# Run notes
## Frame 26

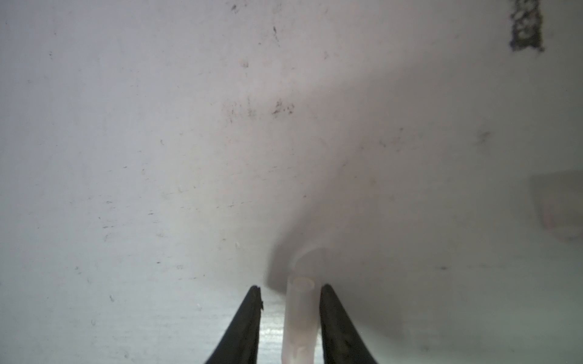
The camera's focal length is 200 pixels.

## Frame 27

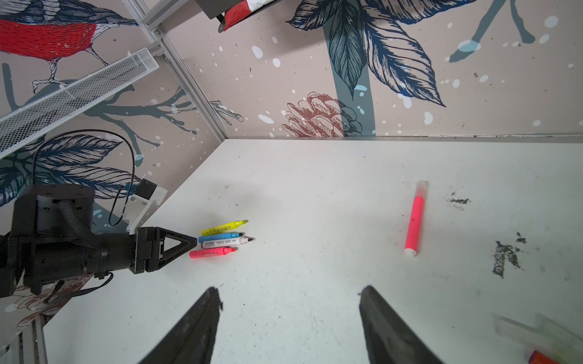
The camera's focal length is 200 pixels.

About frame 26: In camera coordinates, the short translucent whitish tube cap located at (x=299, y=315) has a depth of 9.6 cm.
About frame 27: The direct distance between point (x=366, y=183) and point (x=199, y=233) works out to 41.4 cm.
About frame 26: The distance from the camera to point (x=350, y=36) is 9.2 cm.
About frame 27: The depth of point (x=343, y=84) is 50.1 cm.
